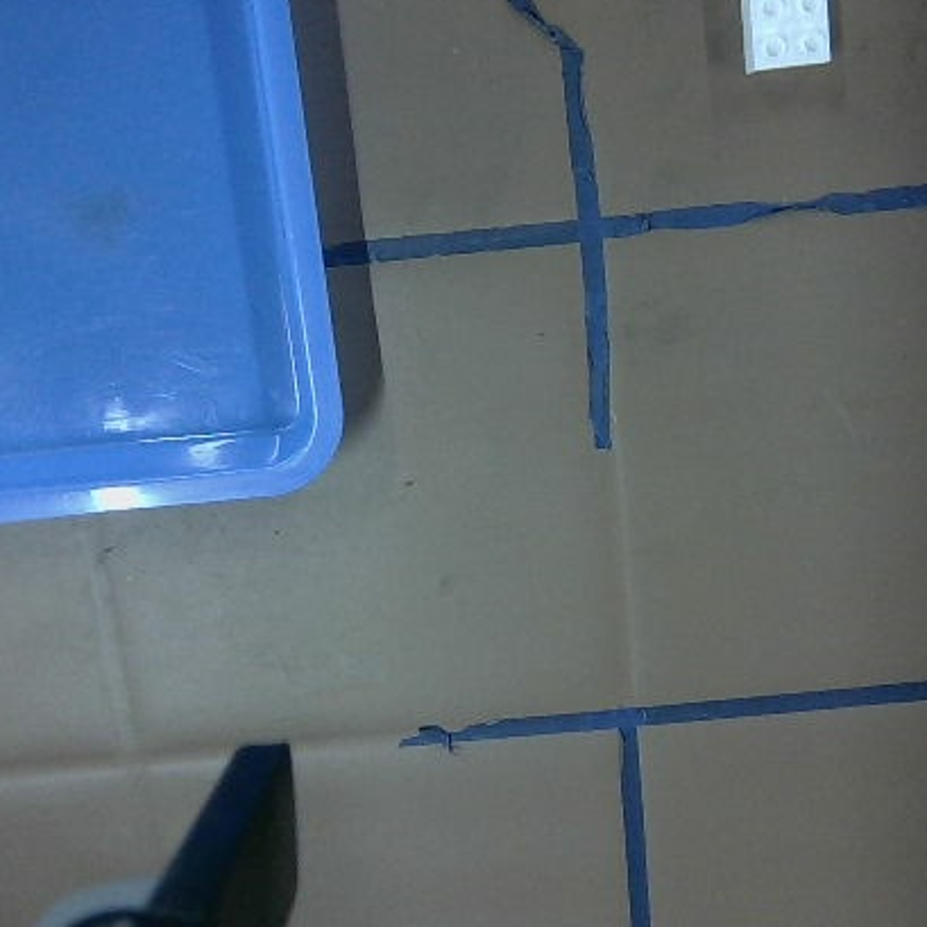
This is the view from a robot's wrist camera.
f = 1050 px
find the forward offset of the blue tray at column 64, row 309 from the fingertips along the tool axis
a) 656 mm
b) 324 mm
b)
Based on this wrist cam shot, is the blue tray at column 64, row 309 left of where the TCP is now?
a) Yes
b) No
a)
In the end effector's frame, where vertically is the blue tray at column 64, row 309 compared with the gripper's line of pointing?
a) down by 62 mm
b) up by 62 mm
b)
